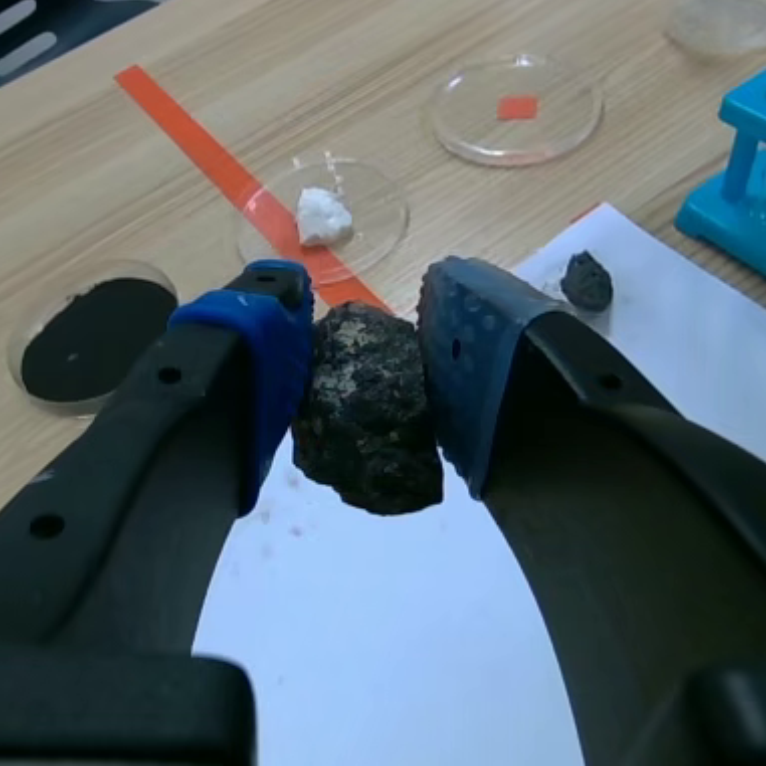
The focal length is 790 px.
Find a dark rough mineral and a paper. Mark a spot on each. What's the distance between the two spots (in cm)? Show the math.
Dark rough mineral: pixel (360, 429), depth ≈ 13.6 cm
Paper: pixel (389, 636), depth ≈ 27.1 cm
Difference in the image plane ≈ 9.6 cm
Depth difference = 27.1 − 13.6 = 13.5 cm
Distance = √(difference in the image plane² + depth difference²) = √(9.6² + 13.5²) = 16.6 cm
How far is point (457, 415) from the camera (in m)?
0.13
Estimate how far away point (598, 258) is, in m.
0.36
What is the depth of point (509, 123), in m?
0.43
